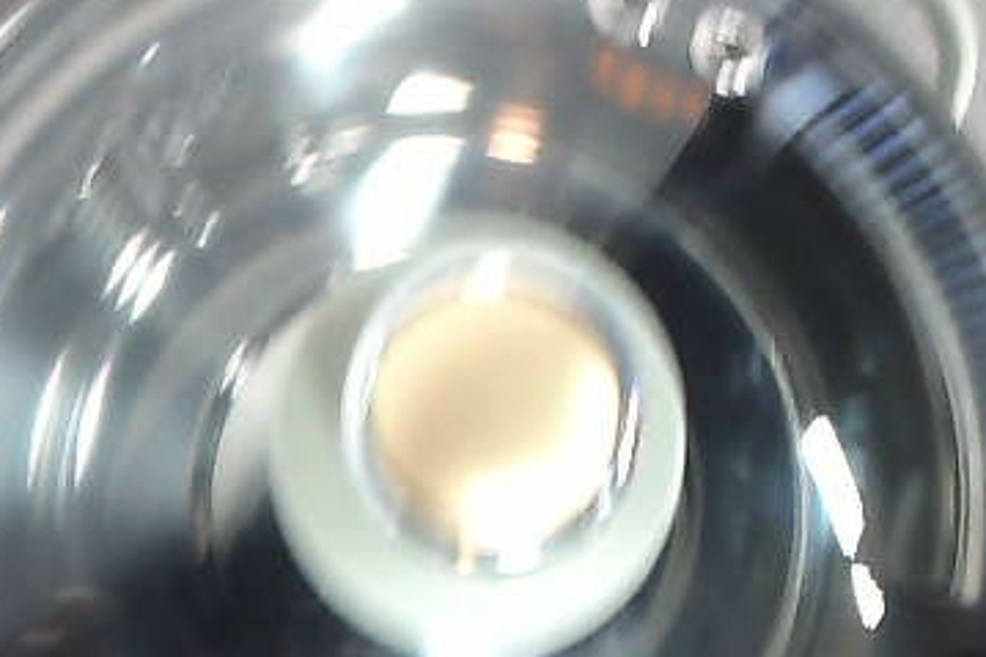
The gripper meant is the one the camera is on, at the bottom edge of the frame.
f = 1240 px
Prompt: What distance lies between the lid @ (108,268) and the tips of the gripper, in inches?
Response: 7.2 inches

